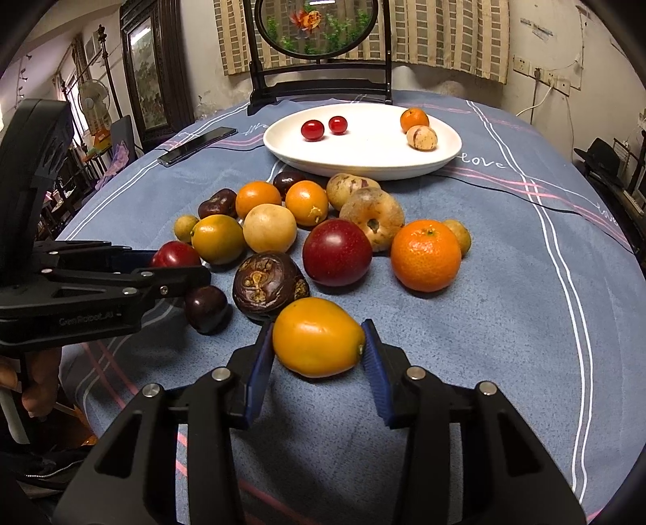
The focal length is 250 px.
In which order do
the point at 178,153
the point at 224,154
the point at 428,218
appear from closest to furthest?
the point at 428,218
the point at 224,154
the point at 178,153

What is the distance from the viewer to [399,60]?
0.797m

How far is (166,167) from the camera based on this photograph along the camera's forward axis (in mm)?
353

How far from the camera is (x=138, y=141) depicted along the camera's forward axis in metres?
1.465

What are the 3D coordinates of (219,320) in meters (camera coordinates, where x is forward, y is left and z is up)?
(0.139, 0.061, -0.034)

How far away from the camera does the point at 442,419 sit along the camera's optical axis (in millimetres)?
53

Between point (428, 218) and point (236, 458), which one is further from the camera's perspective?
point (428, 218)

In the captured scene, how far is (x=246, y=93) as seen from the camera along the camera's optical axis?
1182 millimetres

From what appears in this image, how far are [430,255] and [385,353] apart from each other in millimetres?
65

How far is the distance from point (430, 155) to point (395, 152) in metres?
0.045

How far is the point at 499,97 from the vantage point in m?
0.720

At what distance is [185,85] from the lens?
1128 mm

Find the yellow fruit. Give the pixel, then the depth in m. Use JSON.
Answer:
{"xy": [316, 337], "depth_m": 0.101}

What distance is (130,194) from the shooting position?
309 mm

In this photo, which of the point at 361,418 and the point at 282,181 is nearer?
the point at 361,418

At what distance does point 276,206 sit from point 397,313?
4.19 inches

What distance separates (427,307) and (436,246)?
3.8 cm

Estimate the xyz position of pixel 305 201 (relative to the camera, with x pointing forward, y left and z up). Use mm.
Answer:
(184, 11, 47)
